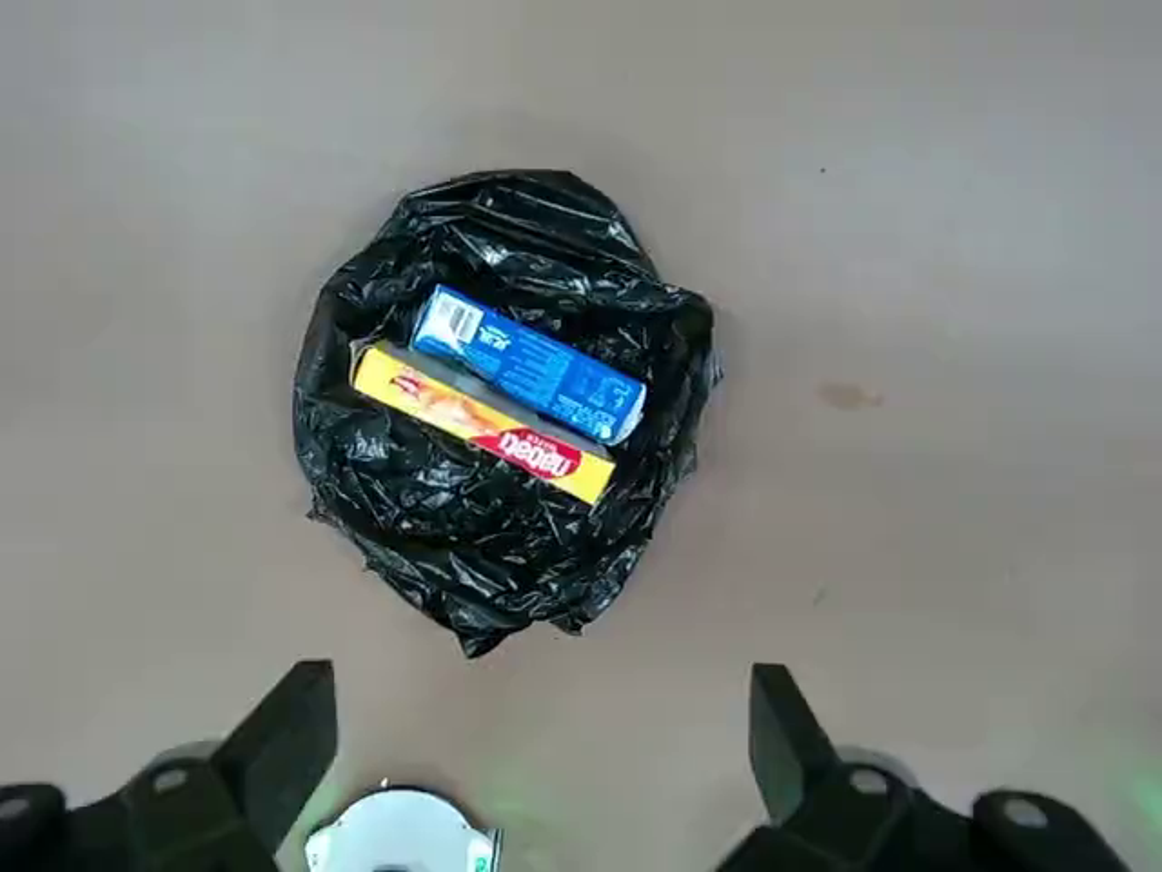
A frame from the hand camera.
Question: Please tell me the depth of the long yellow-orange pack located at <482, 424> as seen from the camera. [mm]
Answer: 508

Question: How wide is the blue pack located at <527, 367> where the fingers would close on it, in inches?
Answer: 2.0

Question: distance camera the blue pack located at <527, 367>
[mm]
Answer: 533

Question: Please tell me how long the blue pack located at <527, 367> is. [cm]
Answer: 18.5

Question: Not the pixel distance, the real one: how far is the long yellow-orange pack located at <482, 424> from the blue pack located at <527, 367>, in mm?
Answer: 58

